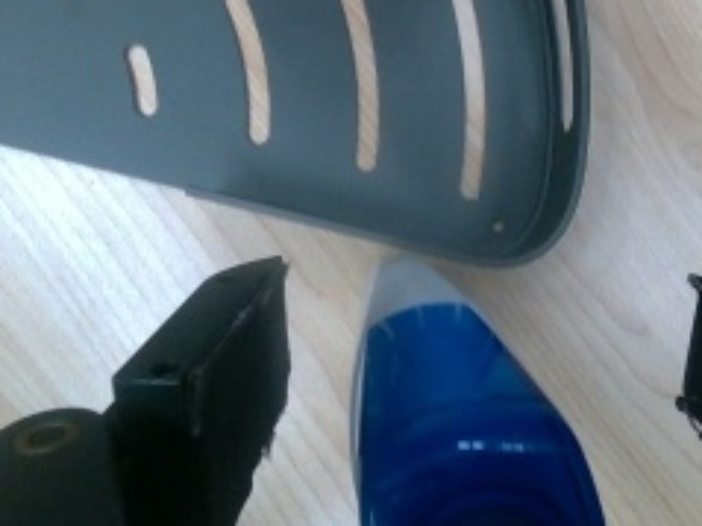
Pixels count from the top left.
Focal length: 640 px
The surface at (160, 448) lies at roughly 7 centimetres from the camera.
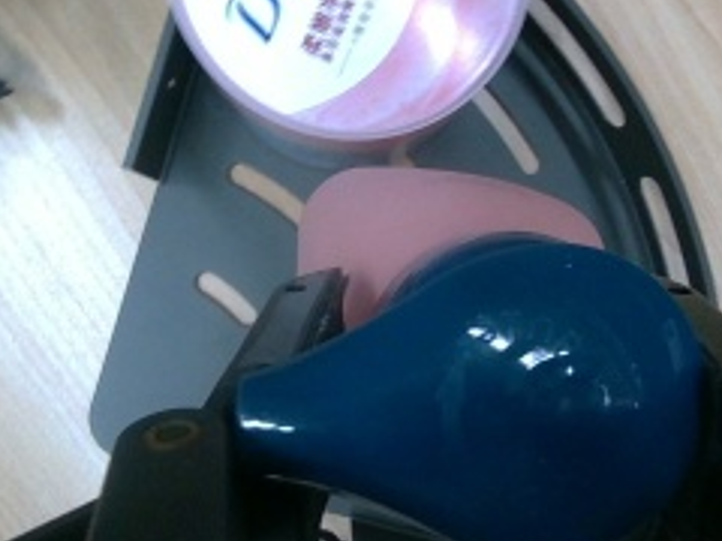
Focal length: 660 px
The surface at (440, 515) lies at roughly 8 centimetres from the camera.
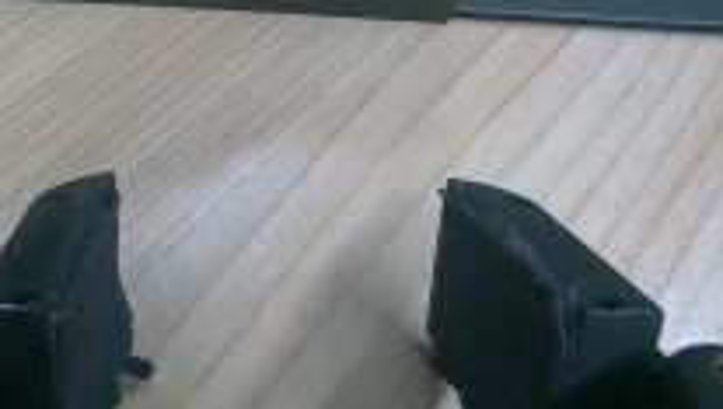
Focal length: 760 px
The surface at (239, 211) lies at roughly 12 centimetres from the camera.
